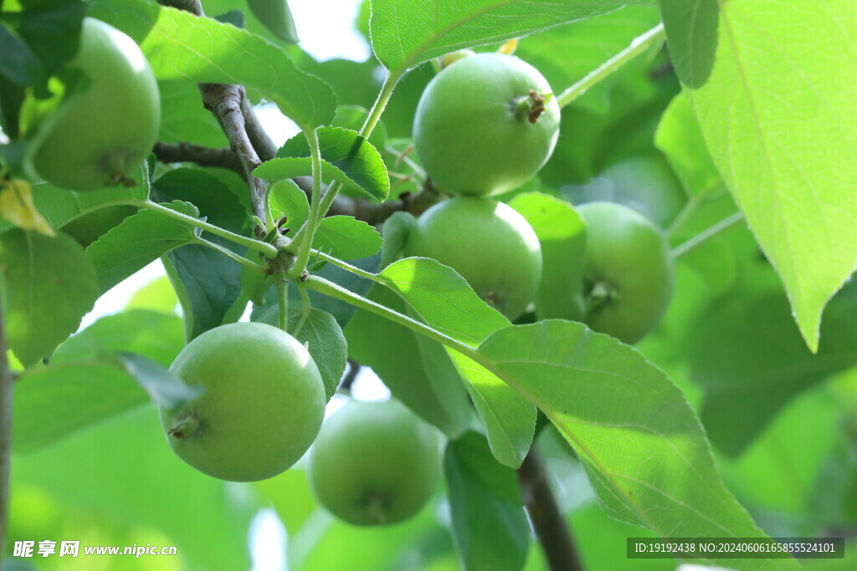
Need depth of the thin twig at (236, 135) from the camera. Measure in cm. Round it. Roughly 35 centimeters from the viewpoint.
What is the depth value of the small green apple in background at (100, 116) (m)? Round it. Roughly 0.29 meters.
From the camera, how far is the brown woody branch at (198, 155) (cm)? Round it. 41 centimeters from the camera.
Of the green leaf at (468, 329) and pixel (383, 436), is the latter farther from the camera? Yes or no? yes
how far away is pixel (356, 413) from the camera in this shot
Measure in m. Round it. It's 0.49 meters away.
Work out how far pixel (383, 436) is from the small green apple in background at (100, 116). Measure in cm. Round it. About 22 centimeters apart.
